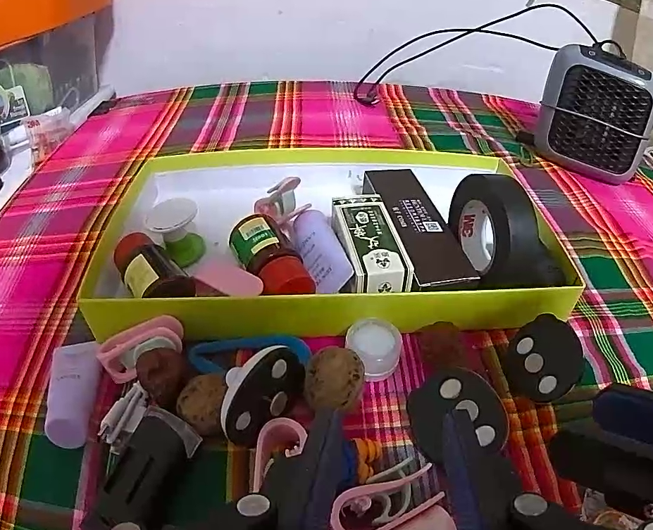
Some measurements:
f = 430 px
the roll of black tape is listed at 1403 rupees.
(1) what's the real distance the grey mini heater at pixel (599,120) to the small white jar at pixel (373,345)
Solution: Approx. 0.334 m
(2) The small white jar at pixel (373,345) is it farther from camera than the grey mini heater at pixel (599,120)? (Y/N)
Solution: N
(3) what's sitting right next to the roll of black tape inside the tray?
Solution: a dark brown box is next to the roll of black tape.
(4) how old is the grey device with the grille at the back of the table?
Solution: i can't tell its age from a photo.
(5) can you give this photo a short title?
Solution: assorted small items on a plaid tablecloth
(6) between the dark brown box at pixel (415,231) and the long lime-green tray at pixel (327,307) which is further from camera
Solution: The dark brown box
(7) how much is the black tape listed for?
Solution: 1403 rupees
